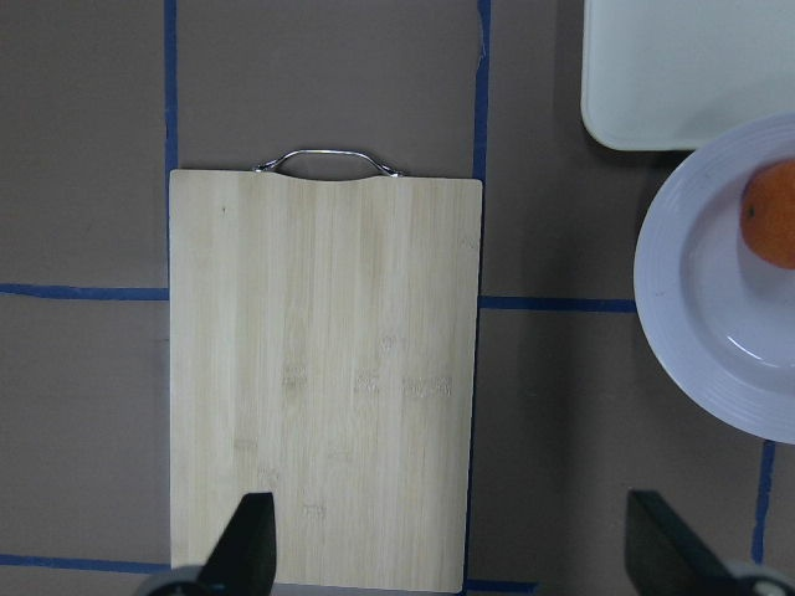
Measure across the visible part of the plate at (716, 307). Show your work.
Real span ≈ 19.2 cm
Edges: (714, 140), (714, 414)
Span in pixels = 414 - 140 = 274 px
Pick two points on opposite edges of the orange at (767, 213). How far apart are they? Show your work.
Real span ≈ 6.3 cm
Edges: (767, 168), (767, 261)
Span in pixels = 261 - 168 = 93 px
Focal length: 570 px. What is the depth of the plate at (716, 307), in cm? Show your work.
Depth = focal length · real span / span in pixels = 570 · 19.2 / 274 = 39.9 cm
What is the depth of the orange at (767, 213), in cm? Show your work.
Depth = focal length · real span / span in pixels = 570 · 6.3 / 93 = 38.6 cm
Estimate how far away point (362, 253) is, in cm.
44.6
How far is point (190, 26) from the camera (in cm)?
44.1
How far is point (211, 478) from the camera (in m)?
0.471
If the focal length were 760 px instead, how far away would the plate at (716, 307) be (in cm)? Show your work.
Depth = focal length · real span / span in pixels = 760 · 19.2 / 274 = 53.3 cm
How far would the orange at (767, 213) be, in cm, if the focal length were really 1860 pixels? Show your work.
Depth = focal length · real span / span in pixels = 1860 · 6.3 / 93 = 126.0 cm
